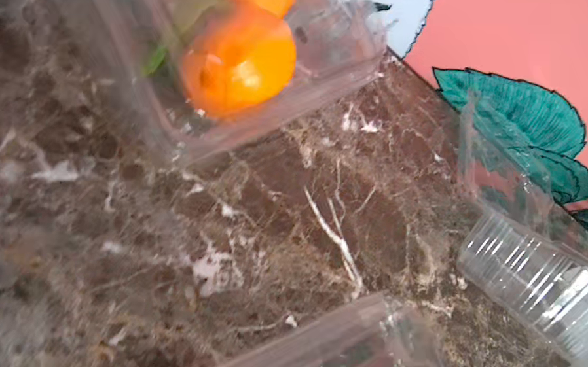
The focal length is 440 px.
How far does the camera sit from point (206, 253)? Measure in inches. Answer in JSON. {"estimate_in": 9.5}
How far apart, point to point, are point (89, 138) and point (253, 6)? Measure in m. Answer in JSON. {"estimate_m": 0.102}
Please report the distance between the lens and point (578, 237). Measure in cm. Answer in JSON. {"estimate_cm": 62.7}
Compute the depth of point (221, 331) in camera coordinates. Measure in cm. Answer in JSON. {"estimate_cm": 23.3}
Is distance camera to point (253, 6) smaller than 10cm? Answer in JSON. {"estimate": false}
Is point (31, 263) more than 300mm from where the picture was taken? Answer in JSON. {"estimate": false}
